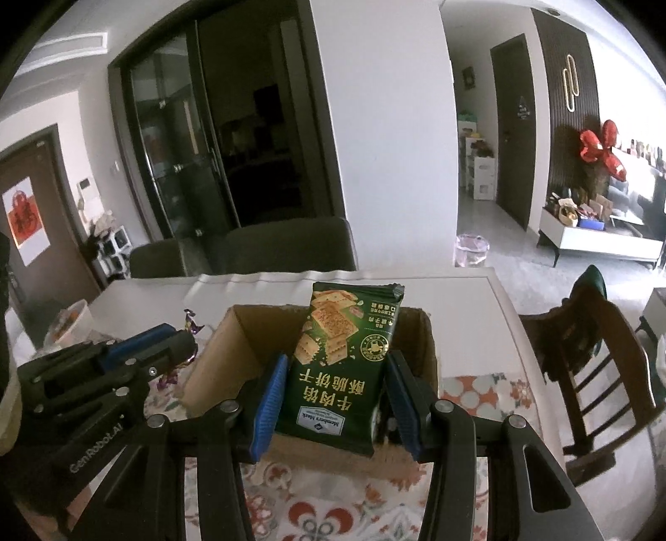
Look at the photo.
> need distance the cardboard box at pixel (249, 351) to the green cracker packet at pixel (341, 363)
Roughly is fine.
Approximately 258mm
> Which has more distance from the camera: the cardboard box at pixel (249, 351) or the green cracker packet at pixel (341, 363)?
The cardboard box
> Please compute the straight-line distance between point (226, 137) and point (377, 151). Roughly is fine.
Approximately 925mm
